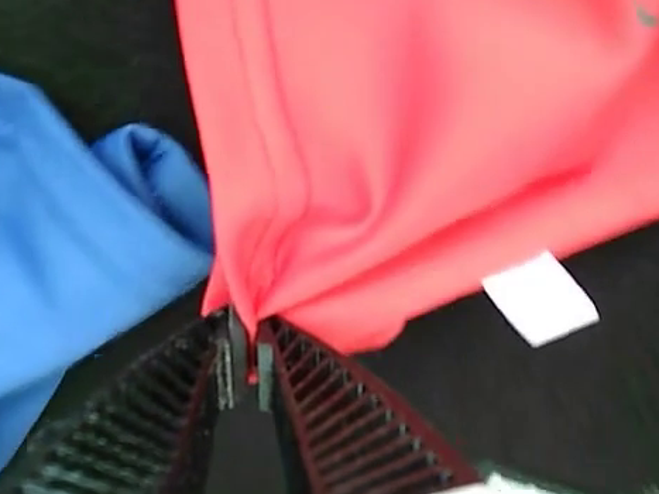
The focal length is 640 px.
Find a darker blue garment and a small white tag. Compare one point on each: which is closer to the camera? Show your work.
Darker blue garment: at (24, 244), depth ≈ 15.8 cm
Small white tag: at (538, 297), depth ≈ 17.8 cm
Compare the depths: 15.8 < 17.8
Closer to the camera: darker blue garment
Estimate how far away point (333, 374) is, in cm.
10.9
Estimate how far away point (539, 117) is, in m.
0.14
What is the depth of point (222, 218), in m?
0.14
